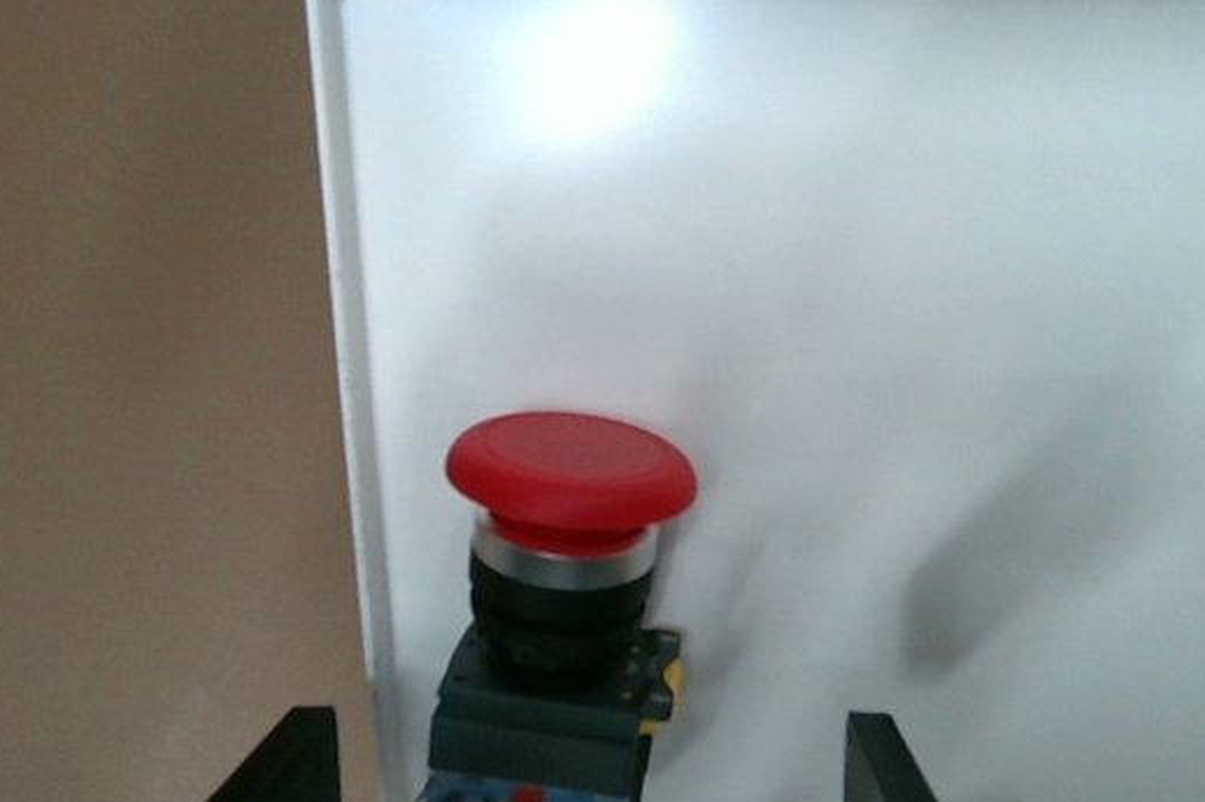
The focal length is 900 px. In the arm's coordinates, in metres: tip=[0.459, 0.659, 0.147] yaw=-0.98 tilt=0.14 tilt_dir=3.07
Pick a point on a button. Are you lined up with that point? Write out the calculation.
Button: pixel (550, 638)
Where the gripper would land: (609, 699)
Gap right in the image ≈ -0.012 m
Gap up in the image ≈ 0.012 m
Image right, in the arm's axes = (cos(yaw), sin(yaw)) = (cos(-0.98), sin(-0.98)) = (0.557, -0.830)
Image up, in the arm's axes = (-sin(yaw), cos(yaw)) = (0.830, 0.557)
Move = gap right · image right + gap up · image up = -0.012 · (0.557, -0.830) + 0.012 · (0.830, 0.557) = (0.003, 0.017) m
Goal = tip + move = (0.459, 0.659) + (0.003, 0.017) = (0.462, 0.676) m
Length of the move = √(0.003² + 0.017²) = 0.017 m
Lined up (within 0.02 m)? 0.017 < 0.02, so yes
